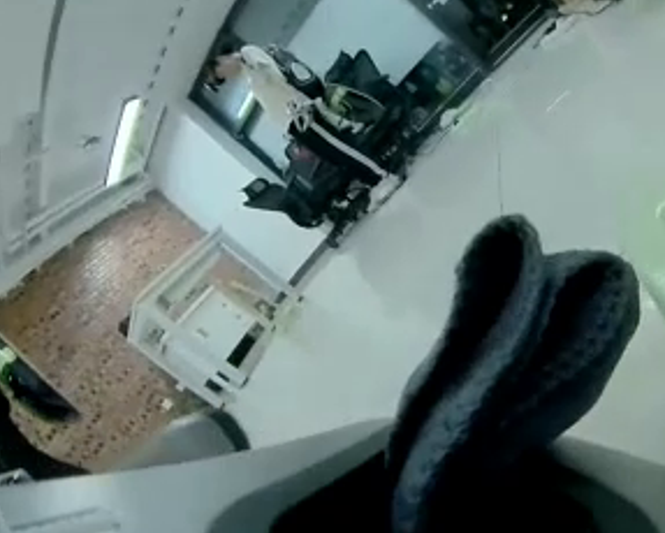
Of the spot at (207,114) and the spot at (341,45), is the latter farther from the camera? (Y/N)
N
Is the spot at (177,399) out past 170 cm from the camera? (Y/N)
Y
Is the spot at (147,137) more than 800 cm from where the picture was taken? (Y/N)
N
I want to know how far the spot at (381,17) is from the camera. A rough figure will do.
289 cm
Which object has the greater depth, the spot at (163,409) or the spot at (307,265)?
the spot at (307,265)
I'd like to know the distance between the spot at (177,399) and the spot at (381,17). A rough figure will do.
422 cm
